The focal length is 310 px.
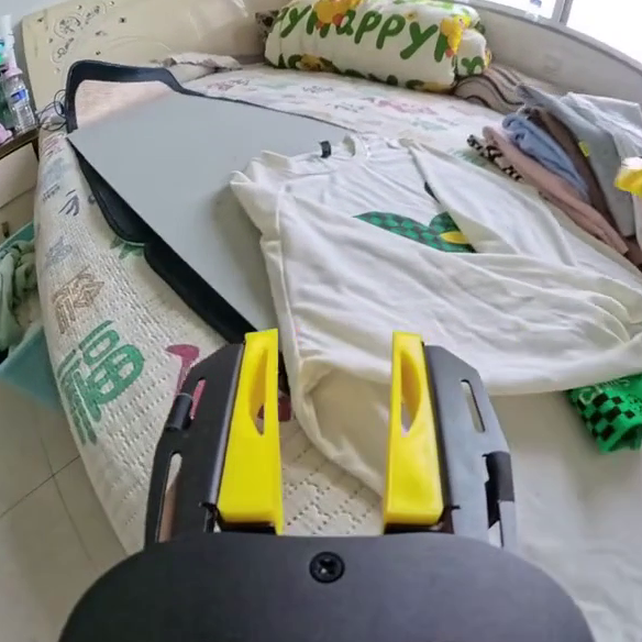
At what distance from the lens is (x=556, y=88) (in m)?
0.989

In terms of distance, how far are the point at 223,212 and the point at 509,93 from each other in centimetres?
151.6

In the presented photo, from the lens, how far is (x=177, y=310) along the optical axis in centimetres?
27.6

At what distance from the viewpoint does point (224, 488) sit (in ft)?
0.213

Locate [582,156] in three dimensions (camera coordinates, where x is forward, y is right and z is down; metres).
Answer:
(0.410, 0.498, -0.320)

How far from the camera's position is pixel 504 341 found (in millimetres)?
237

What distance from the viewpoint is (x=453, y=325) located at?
0.252 meters

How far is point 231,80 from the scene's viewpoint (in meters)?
1.114

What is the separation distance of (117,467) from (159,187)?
1.286 ft

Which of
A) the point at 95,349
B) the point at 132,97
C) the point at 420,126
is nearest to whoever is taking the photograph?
the point at 95,349

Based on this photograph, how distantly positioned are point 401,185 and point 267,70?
1.437 meters

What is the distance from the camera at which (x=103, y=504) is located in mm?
183

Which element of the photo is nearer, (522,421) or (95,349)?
(522,421)

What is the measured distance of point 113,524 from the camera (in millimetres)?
176

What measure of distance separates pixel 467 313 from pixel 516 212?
10.58 inches

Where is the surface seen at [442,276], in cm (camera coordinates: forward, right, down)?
(28.4, 11.8, -4.4)

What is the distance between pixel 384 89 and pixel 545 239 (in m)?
1.099

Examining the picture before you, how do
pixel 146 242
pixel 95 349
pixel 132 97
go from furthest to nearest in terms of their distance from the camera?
pixel 132 97 > pixel 146 242 > pixel 95 349

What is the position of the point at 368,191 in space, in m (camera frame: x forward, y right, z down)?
(0.403, 0.065, -0.179)

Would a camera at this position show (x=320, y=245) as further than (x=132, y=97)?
No

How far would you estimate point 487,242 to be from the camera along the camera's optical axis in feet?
1.062

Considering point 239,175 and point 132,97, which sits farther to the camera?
point 132,97

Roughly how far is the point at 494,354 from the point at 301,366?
0.159 m
